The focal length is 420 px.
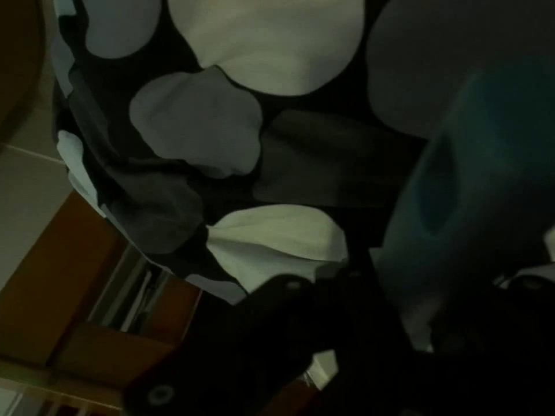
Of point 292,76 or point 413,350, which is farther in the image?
point 292,76

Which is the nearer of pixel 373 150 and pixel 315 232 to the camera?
pixel 373 150

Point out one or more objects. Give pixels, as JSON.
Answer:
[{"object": "blue handle", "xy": [499, 167]}]

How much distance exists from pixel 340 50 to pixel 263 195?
11.1 centimetres

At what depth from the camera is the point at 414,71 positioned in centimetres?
19.5

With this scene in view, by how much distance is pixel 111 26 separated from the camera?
9.24 inches

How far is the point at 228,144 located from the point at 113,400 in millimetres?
262

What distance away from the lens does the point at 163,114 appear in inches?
10.56

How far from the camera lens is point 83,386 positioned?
383 millimetres

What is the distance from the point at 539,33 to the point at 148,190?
277mm

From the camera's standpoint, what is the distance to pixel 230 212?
301 millimetres

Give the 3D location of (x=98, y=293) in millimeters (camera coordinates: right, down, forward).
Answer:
(-186, 90, 454)

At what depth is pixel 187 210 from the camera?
31.6 centimetres

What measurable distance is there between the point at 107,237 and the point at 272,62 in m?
0.328

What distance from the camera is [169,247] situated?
35.2cm

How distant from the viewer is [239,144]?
0.271 m

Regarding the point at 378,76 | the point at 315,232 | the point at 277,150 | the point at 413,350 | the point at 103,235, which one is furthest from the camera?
the point at 103,235

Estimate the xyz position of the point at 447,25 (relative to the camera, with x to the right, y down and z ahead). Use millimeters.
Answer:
(72, -77, 176)
